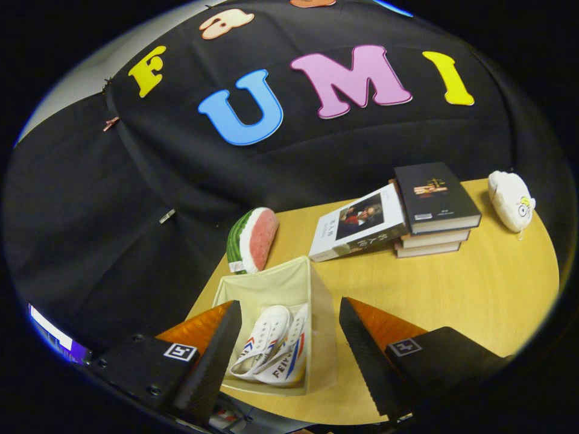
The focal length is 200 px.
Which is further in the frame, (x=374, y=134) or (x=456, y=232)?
(x=374, y=134)

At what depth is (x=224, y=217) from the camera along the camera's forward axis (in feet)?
3.315

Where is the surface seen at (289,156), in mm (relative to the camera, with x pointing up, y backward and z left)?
(276, -752, -1)

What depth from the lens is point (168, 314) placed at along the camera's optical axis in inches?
30.13

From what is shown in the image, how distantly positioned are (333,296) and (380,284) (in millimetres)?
113

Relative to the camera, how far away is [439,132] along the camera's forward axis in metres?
0.518

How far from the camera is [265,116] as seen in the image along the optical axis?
65.3cm

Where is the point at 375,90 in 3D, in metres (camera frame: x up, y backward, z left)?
(0.503, -0.492, -0.290)

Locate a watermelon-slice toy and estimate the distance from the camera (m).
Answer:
(253, 239), 0.590 m

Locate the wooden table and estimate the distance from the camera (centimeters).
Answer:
(443, 289), 29.2 centimeters

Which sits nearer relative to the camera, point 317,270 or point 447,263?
point 447,263

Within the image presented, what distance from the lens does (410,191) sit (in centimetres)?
43.0

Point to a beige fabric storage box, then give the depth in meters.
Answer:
[316, 301], 0.287 meters

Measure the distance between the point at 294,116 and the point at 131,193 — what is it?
0.889m

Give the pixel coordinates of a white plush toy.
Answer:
[511, 201]

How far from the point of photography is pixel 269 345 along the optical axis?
33.6 cm

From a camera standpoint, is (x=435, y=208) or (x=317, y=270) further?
(x=317, y=270)

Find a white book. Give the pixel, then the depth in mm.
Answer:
[358, 229], 452 mm

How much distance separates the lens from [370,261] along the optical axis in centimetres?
45.6

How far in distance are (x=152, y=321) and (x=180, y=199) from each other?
30.17 inches

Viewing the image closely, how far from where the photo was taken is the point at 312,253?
1.705 ft

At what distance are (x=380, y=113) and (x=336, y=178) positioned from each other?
13.78 inches
